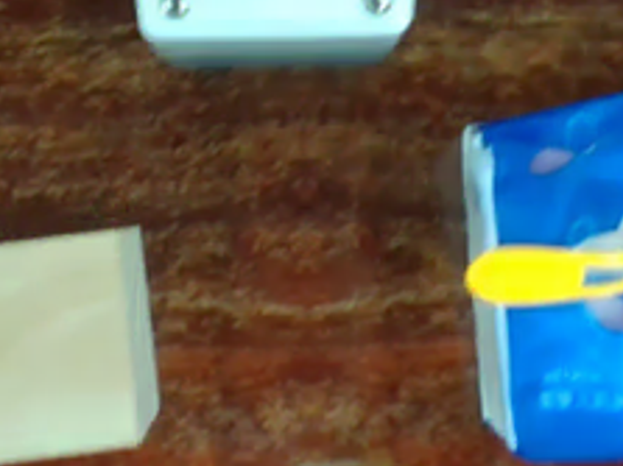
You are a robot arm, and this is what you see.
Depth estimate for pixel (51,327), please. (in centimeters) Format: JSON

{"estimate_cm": 34.5}

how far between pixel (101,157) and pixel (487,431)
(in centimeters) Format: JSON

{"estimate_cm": 15.2}

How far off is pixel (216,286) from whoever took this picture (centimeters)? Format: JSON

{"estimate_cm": 40.6}

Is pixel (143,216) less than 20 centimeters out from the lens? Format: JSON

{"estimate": false}

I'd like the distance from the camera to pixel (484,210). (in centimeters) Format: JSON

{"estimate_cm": 37.3}

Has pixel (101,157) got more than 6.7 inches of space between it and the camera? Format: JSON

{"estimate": true}

